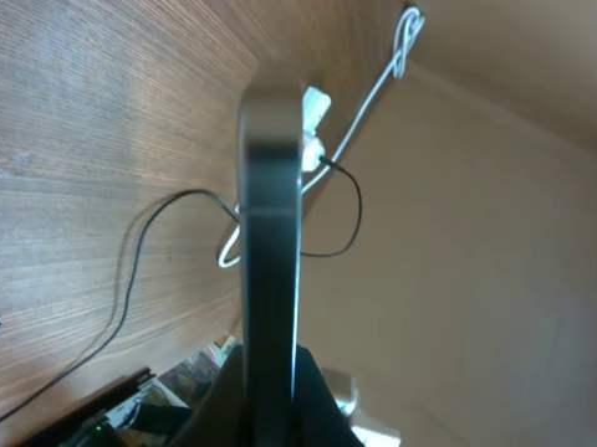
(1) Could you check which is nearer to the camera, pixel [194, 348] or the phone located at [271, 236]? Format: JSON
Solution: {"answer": "phone located at [271, 236]"}
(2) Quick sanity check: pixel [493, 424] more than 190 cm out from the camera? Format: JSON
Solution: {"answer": false}
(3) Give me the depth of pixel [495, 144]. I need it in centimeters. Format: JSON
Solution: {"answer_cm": 86.4}
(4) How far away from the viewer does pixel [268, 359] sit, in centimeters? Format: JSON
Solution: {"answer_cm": 6.5}
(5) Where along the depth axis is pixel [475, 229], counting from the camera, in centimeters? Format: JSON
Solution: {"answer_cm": 88.3}
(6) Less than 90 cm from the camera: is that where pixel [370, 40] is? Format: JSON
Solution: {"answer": true}
